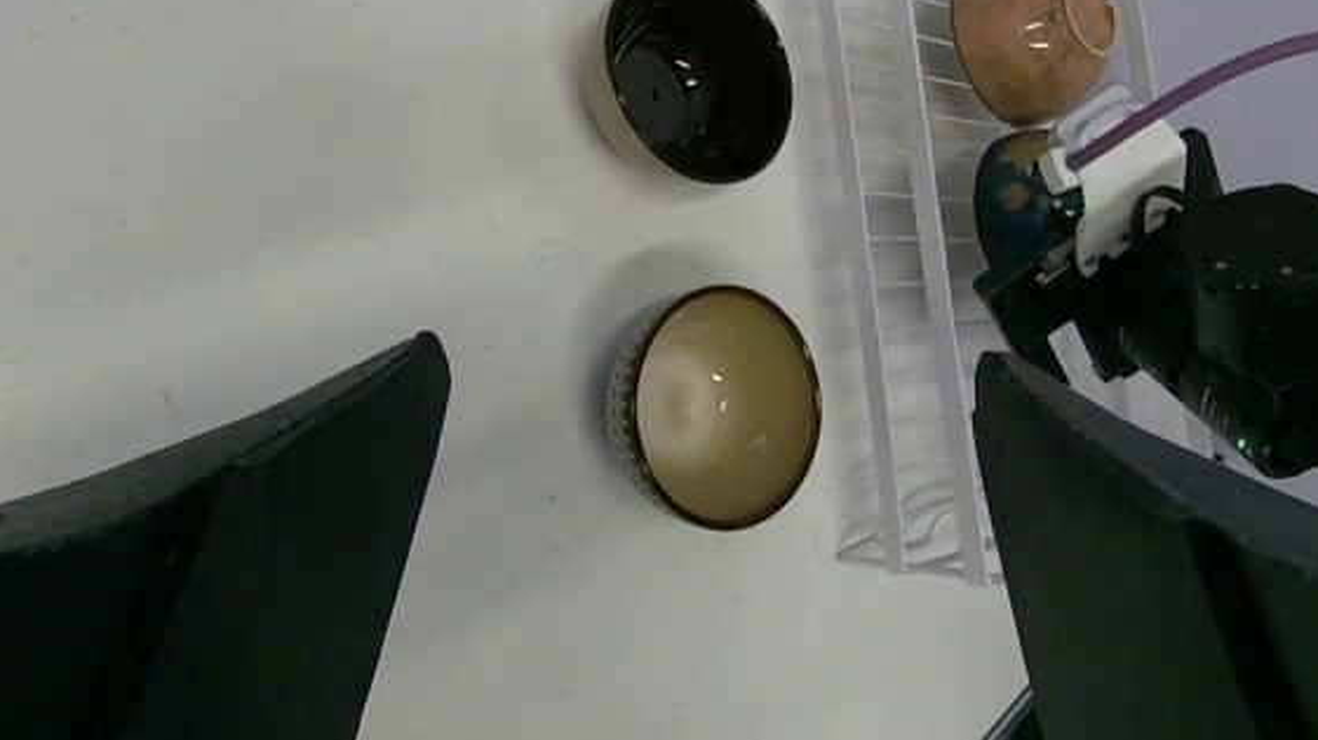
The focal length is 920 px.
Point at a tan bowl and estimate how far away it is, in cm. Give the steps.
Position in the image: (1032, 10)
Endpoints: (956, 50), (1112, 5)
Apparent size = √((1112 − 956)² + (50 − 5)²) = 162 px
Real size ≈ 11.2 cm
Distance = focal length × real size ÷ apparent size = 920 × 11.2 ÷ 162 = 63.6 cm
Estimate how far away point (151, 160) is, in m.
0.341
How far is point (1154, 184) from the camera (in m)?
0.417
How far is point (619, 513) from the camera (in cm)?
44.6
